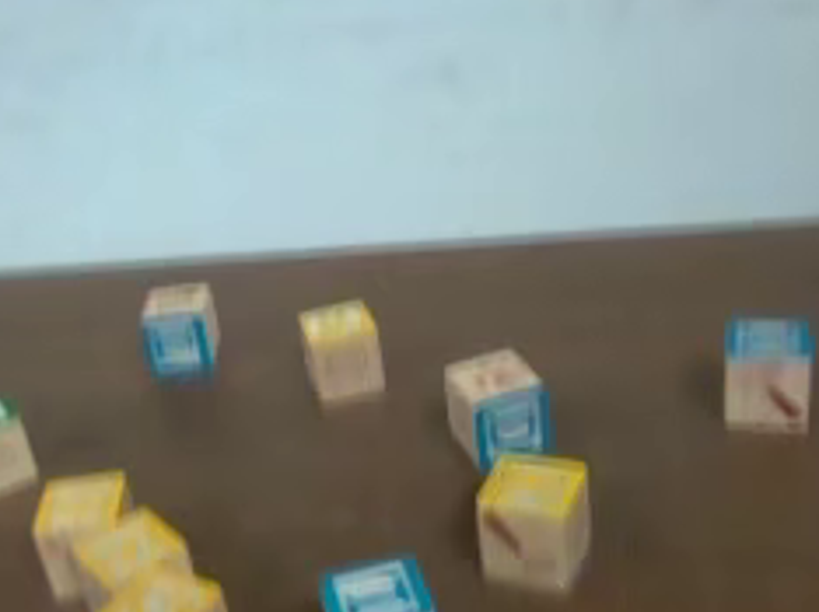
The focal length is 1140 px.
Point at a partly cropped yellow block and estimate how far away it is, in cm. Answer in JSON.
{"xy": [533, 501], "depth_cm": 37.8}
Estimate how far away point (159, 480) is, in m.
0.484
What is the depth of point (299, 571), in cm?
41.6
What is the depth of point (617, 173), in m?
0.617
